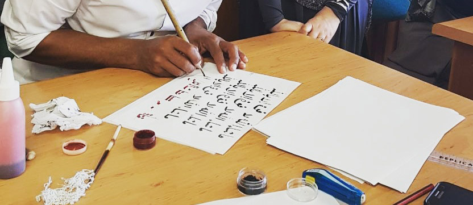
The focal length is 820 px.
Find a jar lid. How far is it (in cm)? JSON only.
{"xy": [302, 189], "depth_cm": 121.7}
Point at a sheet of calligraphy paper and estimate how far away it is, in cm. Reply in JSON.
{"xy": [206, 107], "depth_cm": 146.3}
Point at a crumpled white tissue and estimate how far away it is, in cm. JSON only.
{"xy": [60, 116], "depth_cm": 139.3}
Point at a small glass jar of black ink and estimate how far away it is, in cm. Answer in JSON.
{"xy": [251, 182], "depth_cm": 121.3}
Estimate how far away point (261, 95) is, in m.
1.526
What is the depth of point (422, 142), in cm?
134.8
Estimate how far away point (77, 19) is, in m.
1.745
